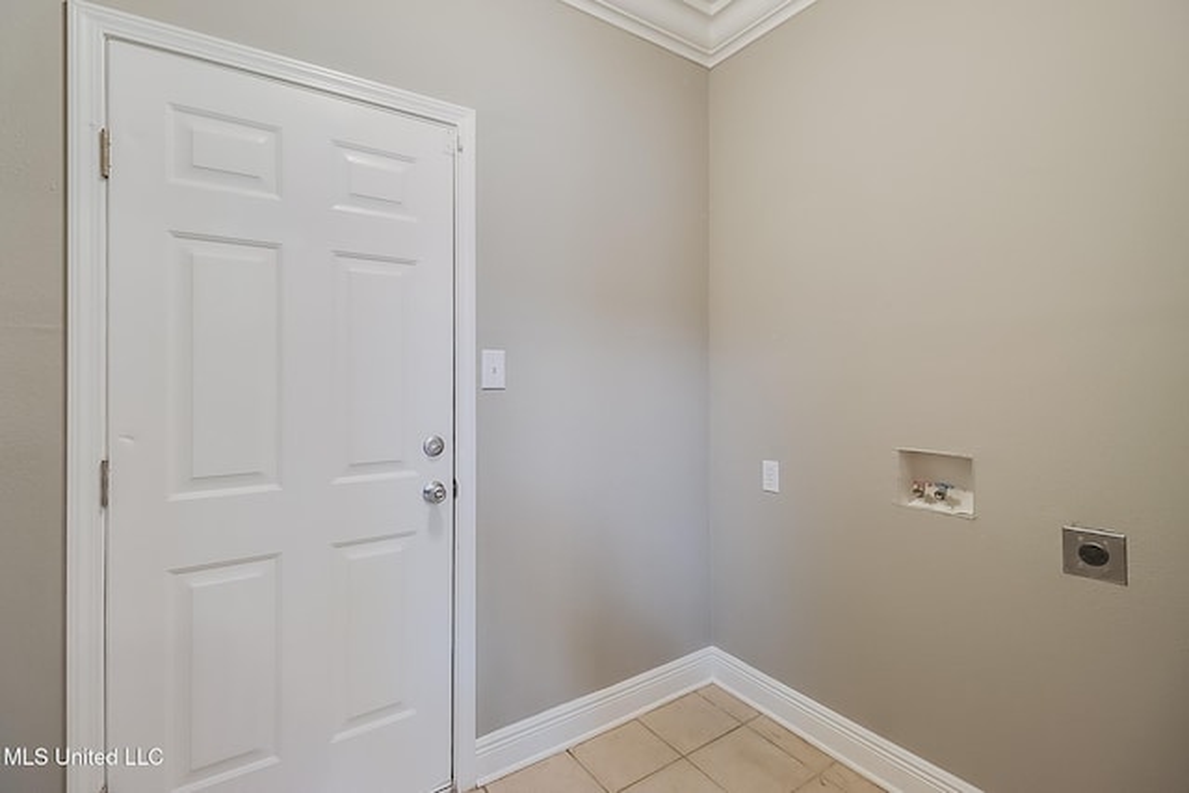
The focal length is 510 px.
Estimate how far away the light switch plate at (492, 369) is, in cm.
168.8
